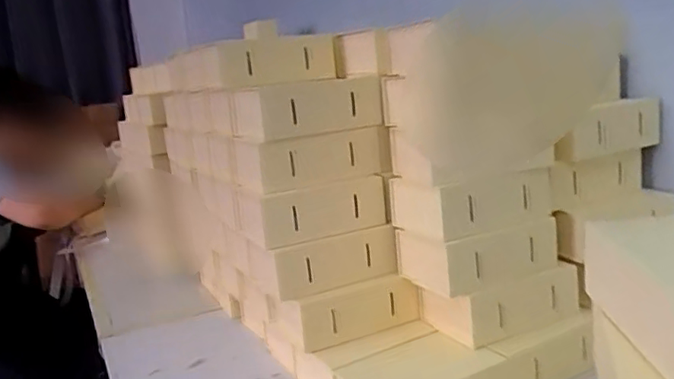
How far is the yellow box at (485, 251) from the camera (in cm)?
70.5
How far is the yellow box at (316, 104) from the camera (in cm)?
76.6
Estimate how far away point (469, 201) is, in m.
0.686
